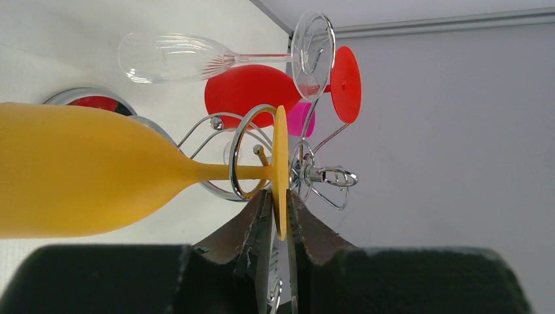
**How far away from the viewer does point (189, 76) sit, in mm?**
Approx. 278 millimetres

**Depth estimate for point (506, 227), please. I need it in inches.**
Approx. 27.5 inches

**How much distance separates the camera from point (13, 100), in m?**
Approx. 0.321 metres

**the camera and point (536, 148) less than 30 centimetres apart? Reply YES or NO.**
NO

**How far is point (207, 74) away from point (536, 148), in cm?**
Approx. 80.2 centimetres

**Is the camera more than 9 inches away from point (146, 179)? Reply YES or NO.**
NO

